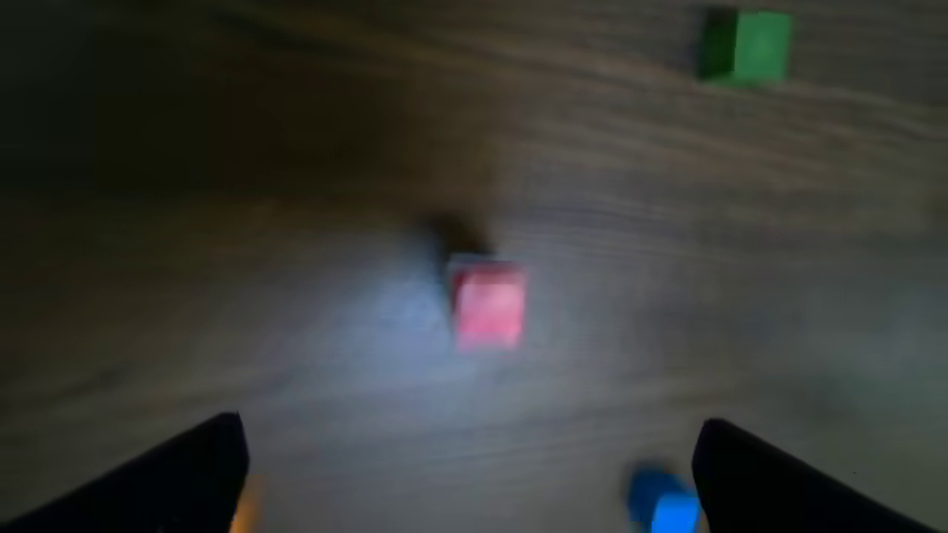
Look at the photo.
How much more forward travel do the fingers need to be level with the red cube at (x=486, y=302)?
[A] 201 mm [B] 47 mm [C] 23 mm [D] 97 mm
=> D
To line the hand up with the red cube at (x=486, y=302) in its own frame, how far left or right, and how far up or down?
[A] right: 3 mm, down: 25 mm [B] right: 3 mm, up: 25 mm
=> A
